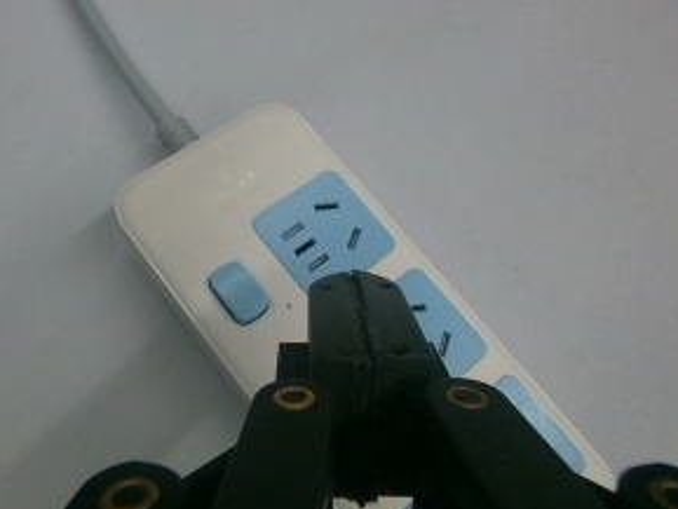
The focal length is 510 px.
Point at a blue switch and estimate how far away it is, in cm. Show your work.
Location: (233, 292)
Edge pixels: (220, 268), (257, 317)
Apparent size = √((257 − 220)² + (317 − 268)²) = 61 px
Actual size ≈ 1.8 cm
Depth = focal length × actual size / apparent size = 510 × 1.8 / 61 = 15.0 cm
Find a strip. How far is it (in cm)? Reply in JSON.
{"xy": [217, 200], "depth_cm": 15.9}
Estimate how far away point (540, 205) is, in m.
0.21
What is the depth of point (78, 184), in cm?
18.5
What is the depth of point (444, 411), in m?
0.07
